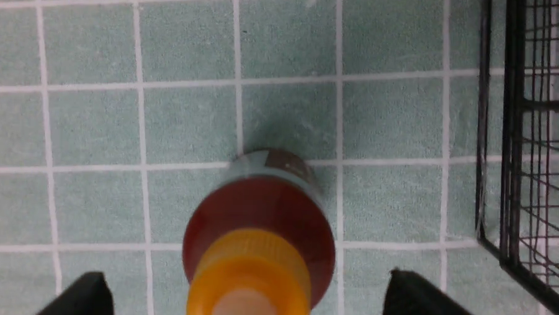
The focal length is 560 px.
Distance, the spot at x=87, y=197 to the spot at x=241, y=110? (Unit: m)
around 0.089 meters

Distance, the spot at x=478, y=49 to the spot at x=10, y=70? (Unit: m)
around 0.225 meters

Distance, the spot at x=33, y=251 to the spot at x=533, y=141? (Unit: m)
around 0.247 meters

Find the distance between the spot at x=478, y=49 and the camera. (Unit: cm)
around 26.8 centimeters

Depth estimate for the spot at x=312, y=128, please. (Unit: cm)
around 27.1 centimeters

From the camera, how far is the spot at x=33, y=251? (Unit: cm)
around 27.8 centimeters

